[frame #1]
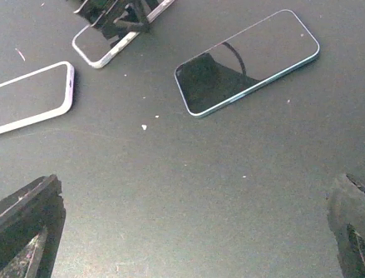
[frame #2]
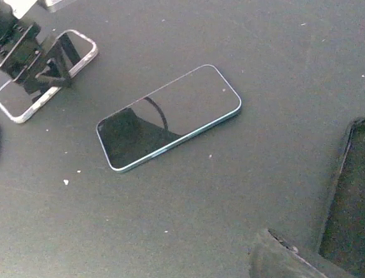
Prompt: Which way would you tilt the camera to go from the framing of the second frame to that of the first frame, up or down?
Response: Down

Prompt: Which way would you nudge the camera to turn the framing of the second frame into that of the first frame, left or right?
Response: Left

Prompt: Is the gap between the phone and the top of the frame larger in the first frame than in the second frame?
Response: No

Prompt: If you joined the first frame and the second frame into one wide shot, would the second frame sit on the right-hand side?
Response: Yes

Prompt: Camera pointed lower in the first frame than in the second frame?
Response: Yes

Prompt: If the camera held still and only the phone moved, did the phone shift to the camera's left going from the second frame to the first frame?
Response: No

